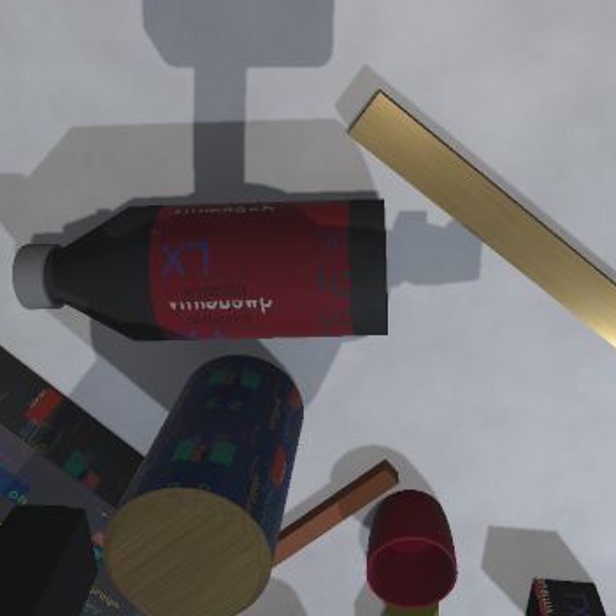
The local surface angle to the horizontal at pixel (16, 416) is 90°.
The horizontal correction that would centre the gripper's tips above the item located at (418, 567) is 0.204 m.
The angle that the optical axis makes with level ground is 67°.
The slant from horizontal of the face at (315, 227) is 54°.
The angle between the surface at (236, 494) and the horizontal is 89°.
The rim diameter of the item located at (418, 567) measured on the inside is 0.045 m.
